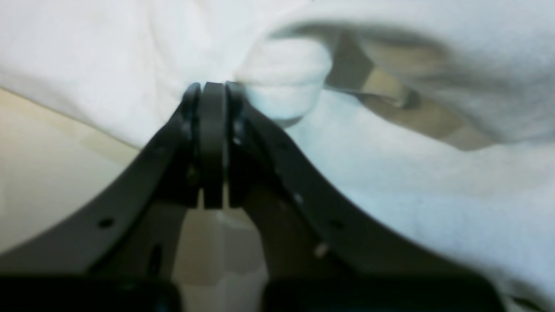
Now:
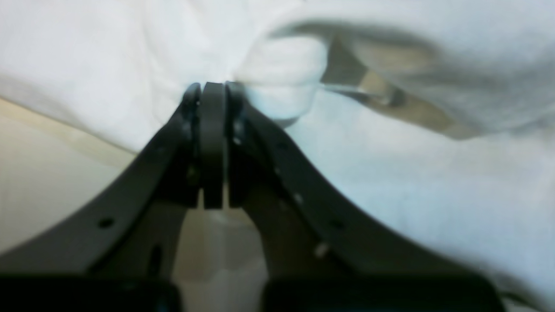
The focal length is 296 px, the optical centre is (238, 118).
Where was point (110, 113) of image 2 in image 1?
[118, 110]
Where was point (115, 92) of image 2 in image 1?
[123, 88]
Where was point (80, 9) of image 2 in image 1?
[88, 3]
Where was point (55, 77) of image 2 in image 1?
[62, 72]
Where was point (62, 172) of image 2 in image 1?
[68, 171]
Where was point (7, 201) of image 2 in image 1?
[11, 201]
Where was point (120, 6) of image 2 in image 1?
[130, 1]
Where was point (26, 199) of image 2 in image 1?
[30, 199]
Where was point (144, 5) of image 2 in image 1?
out of view
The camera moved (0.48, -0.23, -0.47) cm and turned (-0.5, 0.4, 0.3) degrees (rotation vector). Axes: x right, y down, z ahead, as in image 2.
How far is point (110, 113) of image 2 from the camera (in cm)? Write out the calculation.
Match in image 1: (118, 110)
Lens distortion: small
With the camera's turn undone = (118, 110) rotated by (0.5, -0.4, -0.3) degrees = (116, 108)
Disparity in x = 116 - 110 = 6 px, too small to triangulate
Depth by eye: about 13.4 cm
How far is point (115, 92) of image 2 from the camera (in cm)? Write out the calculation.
Match in image 1: (123, 88)
Lens distortion: small
With the camera's turn undone = (123, 88) rotated by (0.5, -0.4, -0.3) degrees = (120, 86)
Disparity in y = 86 - 92 = -6 px, too small to triangulate
Depth by eye: about 13.7 cm
